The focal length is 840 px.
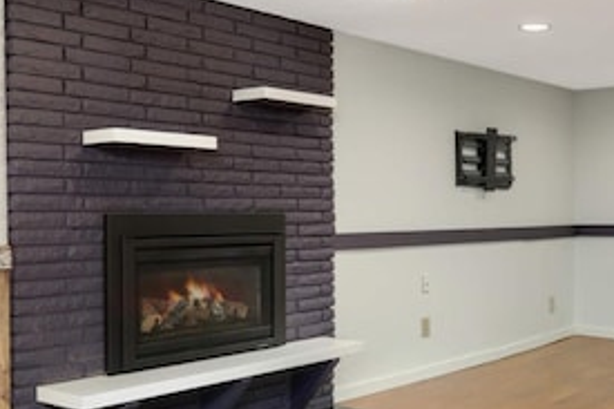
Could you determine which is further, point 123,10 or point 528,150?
point 528,150

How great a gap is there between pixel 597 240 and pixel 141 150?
434 centimetres

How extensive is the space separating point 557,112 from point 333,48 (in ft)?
8.85

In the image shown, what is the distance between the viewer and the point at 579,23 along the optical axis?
4.42 metres

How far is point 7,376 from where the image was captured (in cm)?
359

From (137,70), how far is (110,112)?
0.25 m

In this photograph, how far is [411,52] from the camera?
540 centimetres

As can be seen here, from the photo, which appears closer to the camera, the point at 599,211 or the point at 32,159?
the point at 32,159

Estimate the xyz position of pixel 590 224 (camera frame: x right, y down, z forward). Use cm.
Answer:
(243, 17, 694)

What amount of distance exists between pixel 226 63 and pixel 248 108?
10.0 inches

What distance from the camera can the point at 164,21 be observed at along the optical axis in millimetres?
4100

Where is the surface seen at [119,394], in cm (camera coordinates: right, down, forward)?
(-72, 75, 353)

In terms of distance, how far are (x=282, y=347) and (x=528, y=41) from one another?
91.3 inches

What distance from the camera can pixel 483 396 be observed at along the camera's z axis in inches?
192

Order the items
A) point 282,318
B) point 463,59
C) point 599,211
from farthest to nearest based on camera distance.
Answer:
point 599,211, point 463,59, point 282,318

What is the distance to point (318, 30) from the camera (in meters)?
4.81

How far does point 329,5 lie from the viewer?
4274mm

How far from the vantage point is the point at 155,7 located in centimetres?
406

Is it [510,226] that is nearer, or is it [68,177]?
[68,177]

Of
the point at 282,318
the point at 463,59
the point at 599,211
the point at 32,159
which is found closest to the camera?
the point at 32,159

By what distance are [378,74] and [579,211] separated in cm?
278

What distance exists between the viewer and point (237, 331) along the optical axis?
14.4 ft

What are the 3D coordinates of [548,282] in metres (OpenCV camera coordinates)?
(1.97, 0.64, 6.66)
